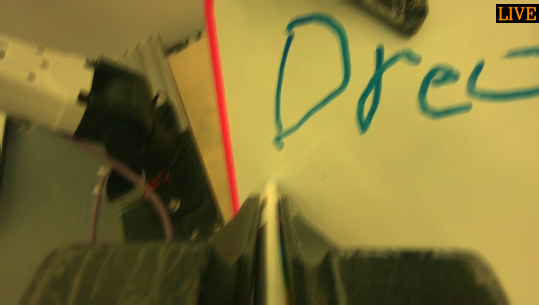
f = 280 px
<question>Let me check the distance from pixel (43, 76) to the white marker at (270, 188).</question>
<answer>roughly 23.3 cm</answer>
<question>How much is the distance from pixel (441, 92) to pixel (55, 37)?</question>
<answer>roughly 61.9 cm</answer>
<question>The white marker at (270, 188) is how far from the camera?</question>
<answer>roughly 15.3 cm</answer>
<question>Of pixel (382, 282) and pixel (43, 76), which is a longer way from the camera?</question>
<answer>pixel (43, 76)</answer>
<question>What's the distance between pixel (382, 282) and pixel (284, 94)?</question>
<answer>roughly 14.0 cm</answer>
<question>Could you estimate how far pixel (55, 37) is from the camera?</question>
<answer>roughly 48.9 cm</answer>
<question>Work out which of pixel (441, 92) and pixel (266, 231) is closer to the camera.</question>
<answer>pixel (266, 231)</answer>
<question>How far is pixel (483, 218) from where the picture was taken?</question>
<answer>roughly 14.7 cm</answer>
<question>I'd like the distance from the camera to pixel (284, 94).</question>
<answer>roughly 16.3 cm</answer>
